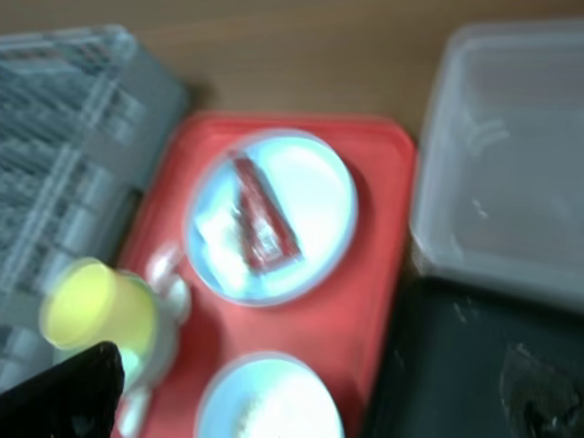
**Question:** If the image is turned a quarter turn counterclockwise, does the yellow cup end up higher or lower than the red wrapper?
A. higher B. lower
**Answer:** B

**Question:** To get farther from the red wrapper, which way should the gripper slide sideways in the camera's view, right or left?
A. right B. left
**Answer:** A

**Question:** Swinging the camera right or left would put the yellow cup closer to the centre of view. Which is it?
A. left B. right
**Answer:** A

